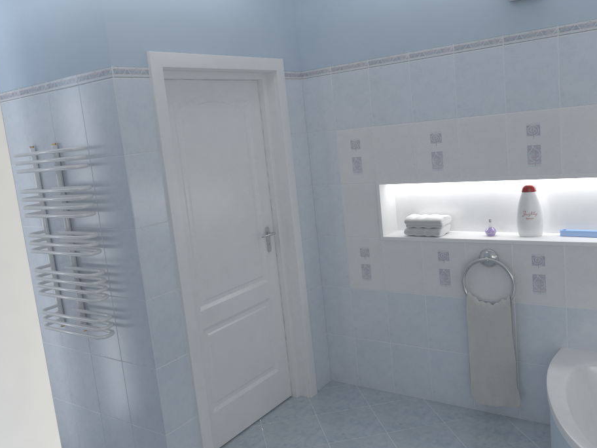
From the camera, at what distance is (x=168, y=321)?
9.04ft

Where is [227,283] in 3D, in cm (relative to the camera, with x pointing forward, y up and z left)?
(326, -34, 40)

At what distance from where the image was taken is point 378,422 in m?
3.34

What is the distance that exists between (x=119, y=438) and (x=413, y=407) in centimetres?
168

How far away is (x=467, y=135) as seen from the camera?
3.10 metres

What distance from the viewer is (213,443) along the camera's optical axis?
317cm

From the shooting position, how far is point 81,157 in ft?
8.46

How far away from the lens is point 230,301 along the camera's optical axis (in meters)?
3.27

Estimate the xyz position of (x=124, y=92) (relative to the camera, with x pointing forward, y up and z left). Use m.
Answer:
(2.53, 0.58, 0.76)

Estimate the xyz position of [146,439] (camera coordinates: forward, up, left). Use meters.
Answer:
(2.85, -1.06, 0.75)

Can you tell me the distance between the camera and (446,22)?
3051 mm

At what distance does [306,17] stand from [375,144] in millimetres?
893

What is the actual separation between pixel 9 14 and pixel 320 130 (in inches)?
71.2

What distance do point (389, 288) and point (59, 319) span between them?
1.89 m

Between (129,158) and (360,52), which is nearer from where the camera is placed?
(129,158)

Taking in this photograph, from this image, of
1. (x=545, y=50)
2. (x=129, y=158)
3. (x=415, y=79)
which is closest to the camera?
(x=129, y=158)

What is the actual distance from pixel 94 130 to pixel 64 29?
0.48 m

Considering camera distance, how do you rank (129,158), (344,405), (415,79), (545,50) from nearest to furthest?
(129,158)
(545,50)
(415,79)
(344,405)

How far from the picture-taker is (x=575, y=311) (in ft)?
9.71

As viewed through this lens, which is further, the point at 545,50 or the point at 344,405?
the point at 344,405

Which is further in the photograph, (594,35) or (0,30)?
(0,30)

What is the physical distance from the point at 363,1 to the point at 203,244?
1.64 m

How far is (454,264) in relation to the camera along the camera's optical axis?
3282 mm
